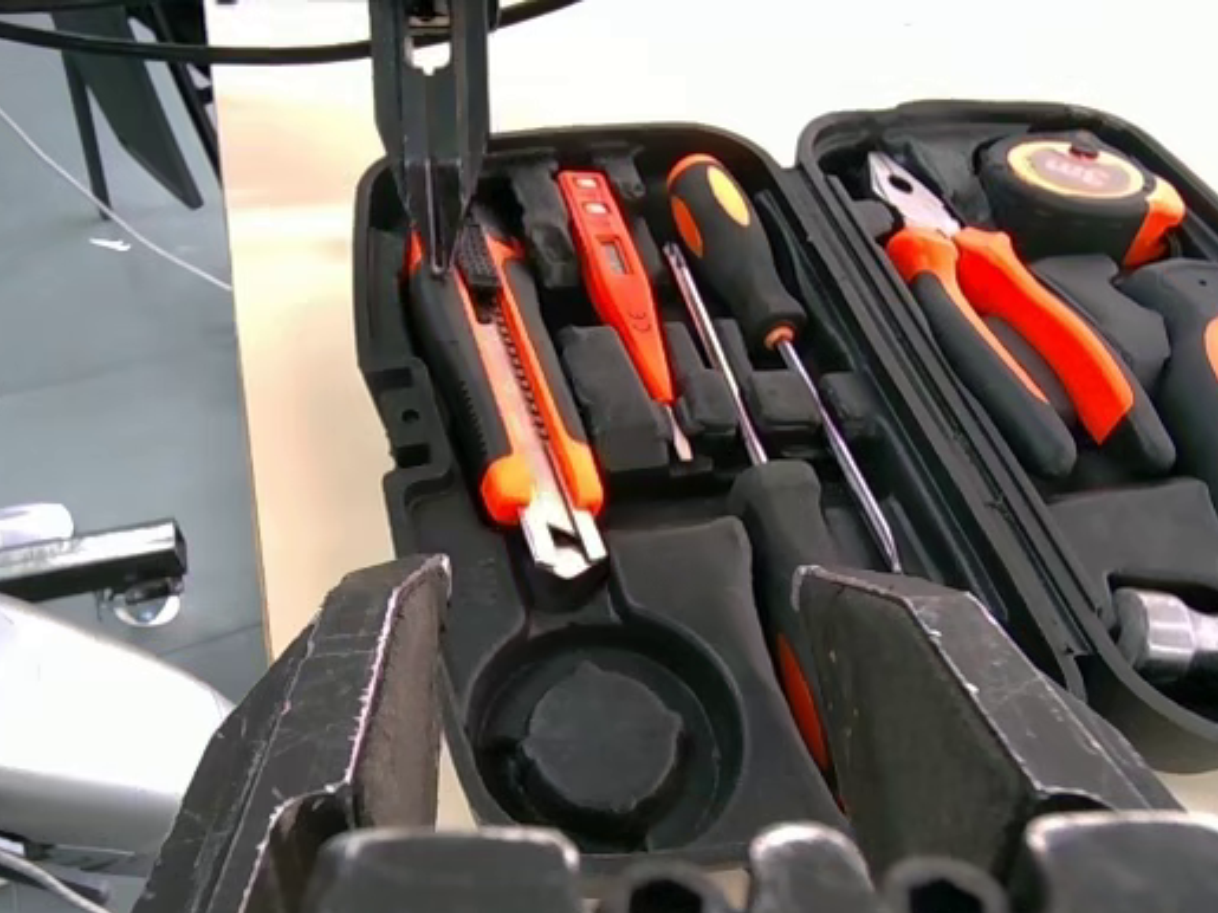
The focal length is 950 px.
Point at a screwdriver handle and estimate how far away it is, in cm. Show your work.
Location: (717, 218)
Edges: (699, 268), (764, 235)
Size in the image = √((764 - 699)² + (268 - 235)²) = 73 px
Real size ≈ 2.2 cm
Distance = focal length · real size / size in the image = 950 · 2.2 / 73 = 28.6 cm
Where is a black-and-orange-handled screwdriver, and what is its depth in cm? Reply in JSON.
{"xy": [616, 277], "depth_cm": 28.0}
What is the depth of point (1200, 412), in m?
0.258
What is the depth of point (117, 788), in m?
0.385
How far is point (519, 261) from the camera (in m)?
0.289
